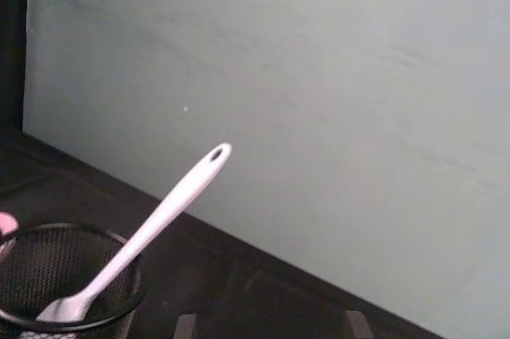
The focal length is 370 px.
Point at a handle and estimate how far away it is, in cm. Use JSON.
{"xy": [188, 188], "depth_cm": 22.9}
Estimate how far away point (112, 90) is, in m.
0.813
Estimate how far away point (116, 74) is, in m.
0.798
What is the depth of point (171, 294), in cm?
36.7
